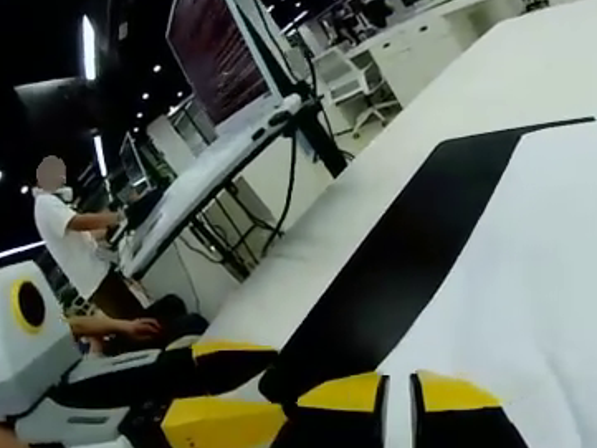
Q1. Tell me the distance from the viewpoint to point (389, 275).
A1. The camera is 25.1 centimeters from point (389, 275).

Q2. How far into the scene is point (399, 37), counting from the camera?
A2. Somewhere near 231.7 centimeters.

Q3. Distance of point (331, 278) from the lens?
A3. Depth: 30.2 centimeters.

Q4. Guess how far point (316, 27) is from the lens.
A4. That's 506.3 centimeters.

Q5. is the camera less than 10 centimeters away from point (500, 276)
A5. no

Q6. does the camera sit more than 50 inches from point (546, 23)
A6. no

